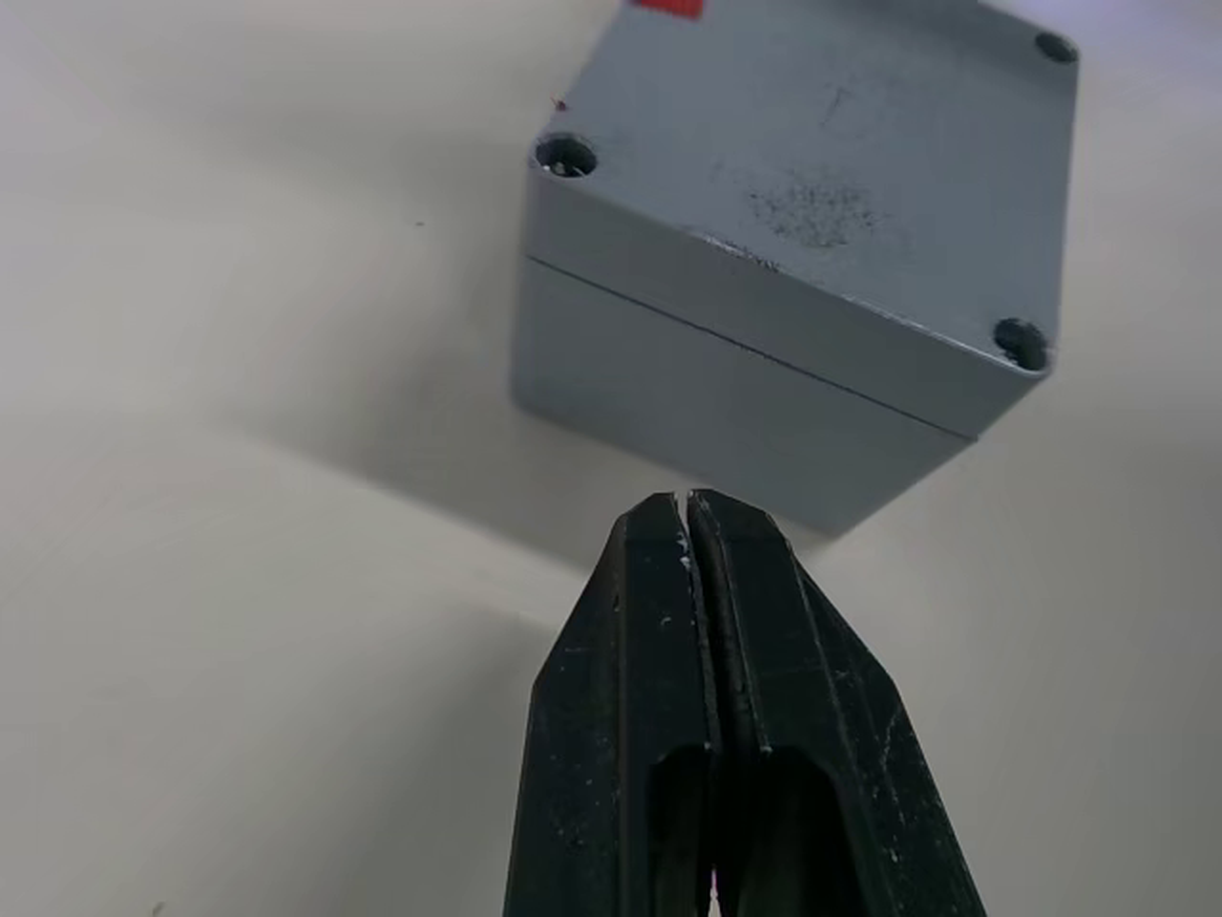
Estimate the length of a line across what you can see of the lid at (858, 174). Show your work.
True span ~ 7.7 cm
Endpoints: (588, 66), (1060, 255)
Span in the image = sqrt((1060 - 588)**2 + (255 - 66)**2) = 508 px
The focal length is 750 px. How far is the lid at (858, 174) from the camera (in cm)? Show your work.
Depth = focal length * true span / span in the image = 750 * 7.7 / 508 = 11.4 cm
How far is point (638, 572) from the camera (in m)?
0.071
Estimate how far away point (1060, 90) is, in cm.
13.5
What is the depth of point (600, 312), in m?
0.120
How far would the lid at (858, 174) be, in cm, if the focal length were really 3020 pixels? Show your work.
Depth = focal length * true span / span in the image = 3020 * 7.7 / 508 = 45.8 cm
